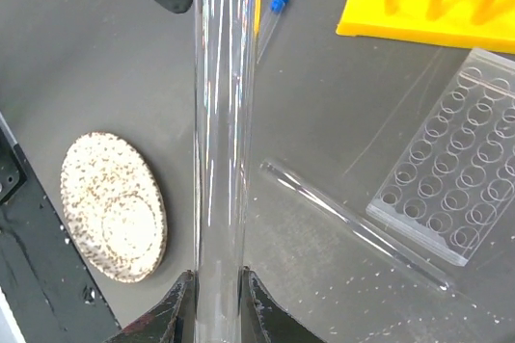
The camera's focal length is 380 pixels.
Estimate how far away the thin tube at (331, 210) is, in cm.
30.8
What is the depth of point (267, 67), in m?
0.34
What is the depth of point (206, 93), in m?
0.12
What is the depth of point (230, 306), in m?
0.15
